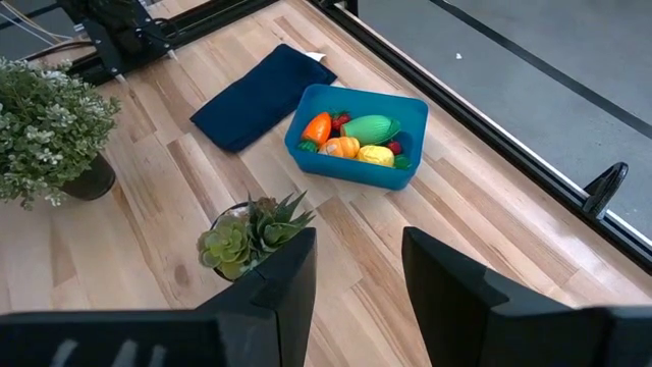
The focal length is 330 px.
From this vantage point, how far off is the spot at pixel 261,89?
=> 23.1 in
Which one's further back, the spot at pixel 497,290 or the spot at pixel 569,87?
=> The spot at pixel 569,87
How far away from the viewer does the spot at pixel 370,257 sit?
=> 17.2 in
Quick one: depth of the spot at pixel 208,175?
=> 20.3 in
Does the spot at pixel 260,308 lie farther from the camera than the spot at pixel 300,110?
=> No
